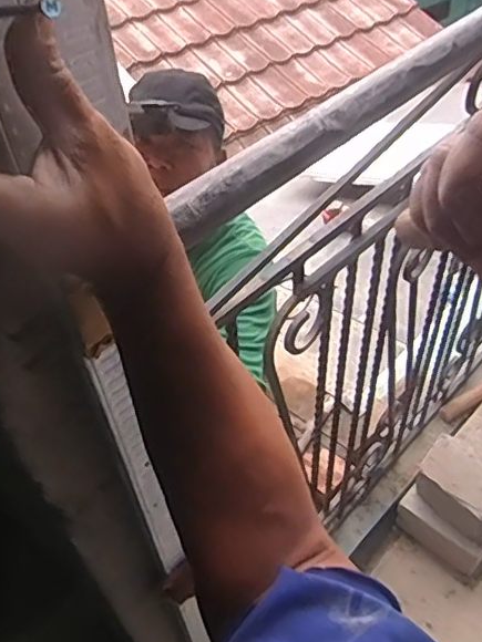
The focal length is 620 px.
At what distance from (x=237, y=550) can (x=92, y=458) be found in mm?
216

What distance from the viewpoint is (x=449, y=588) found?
51.62 inches

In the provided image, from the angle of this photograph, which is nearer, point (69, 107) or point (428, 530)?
point (69, 107)

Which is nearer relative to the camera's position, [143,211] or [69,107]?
[69,107]

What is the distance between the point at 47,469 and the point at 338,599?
0.254 m

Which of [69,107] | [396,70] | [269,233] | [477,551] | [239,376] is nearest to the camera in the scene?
[69,107]

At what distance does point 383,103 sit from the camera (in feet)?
2.120

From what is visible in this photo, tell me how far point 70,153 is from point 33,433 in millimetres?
238

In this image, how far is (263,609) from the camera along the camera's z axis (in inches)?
12.50

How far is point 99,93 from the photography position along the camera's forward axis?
32.2 cm

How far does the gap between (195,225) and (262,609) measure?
31.0 centimetres

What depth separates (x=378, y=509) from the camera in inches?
54.26

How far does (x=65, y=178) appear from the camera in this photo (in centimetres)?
26.6

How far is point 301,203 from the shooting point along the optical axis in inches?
108.71

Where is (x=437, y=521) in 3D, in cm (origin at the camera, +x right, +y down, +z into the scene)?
(42.8, 43.9, 132.4)

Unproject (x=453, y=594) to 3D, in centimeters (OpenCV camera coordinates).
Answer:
(46.0, 59.3, 130.2)

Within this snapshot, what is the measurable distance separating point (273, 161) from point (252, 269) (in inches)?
4.81

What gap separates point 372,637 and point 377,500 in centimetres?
116.1

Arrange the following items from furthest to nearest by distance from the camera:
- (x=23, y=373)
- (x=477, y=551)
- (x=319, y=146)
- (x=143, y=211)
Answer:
(x=477, y=551) → (x=319, y=146) → (x=23, y=373) → (x=143, y=211)

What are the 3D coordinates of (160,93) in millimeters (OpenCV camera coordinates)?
(-125, -354, 1002)

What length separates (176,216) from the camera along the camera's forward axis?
512mm

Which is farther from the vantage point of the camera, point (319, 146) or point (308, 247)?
point (308, 247)

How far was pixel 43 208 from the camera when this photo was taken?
256mm
